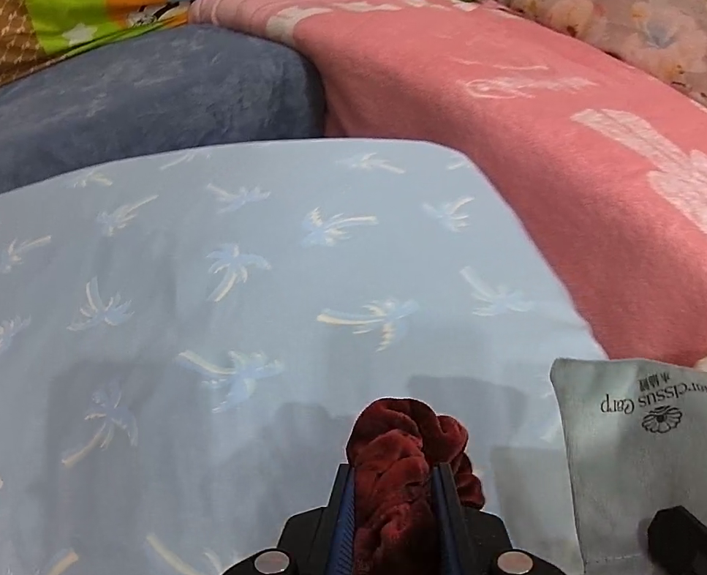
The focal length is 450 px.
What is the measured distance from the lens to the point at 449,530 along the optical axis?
0.268 feet

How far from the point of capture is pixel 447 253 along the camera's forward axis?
12.21 inches

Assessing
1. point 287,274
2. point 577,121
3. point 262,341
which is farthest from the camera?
point 577,121

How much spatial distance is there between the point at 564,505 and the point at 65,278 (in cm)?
33.8

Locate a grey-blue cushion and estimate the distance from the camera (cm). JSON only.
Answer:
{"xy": [110, 111], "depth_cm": 49.7}

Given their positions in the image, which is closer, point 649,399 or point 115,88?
point 649,399

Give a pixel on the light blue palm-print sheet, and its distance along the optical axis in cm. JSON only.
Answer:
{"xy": [131, 322], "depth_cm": 24.6}

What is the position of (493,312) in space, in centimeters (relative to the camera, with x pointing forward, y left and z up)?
(27.4, -8.8, -1.5)

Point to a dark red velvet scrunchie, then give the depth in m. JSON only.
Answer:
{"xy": [399, 470], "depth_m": 0.109}

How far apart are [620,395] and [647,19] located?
101.6 cm

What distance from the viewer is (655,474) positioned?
111 millimetres

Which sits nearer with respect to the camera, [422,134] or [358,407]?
[358,407]

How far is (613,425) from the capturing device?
127mm

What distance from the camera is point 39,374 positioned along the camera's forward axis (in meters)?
0.215

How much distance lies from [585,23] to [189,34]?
0.874 m

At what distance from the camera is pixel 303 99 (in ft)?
2.216

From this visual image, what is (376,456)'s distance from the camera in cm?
11.4

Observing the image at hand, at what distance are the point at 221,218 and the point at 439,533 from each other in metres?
0.273

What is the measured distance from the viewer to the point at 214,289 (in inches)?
10.55

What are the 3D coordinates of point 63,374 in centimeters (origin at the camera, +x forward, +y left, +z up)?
(21.7, 16.8, -4.2)
